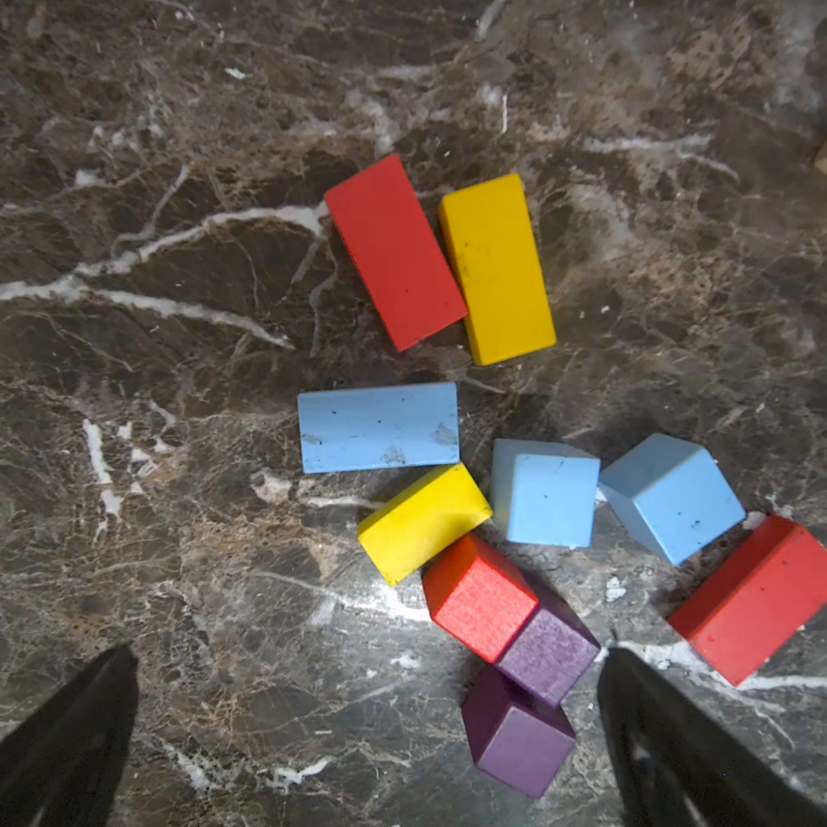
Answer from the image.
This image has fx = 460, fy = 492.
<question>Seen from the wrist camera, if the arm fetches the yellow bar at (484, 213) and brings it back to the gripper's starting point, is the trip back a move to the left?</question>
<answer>Yes.</answer>
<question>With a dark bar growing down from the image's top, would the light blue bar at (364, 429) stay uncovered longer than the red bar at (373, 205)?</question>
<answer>Yes.</answer>
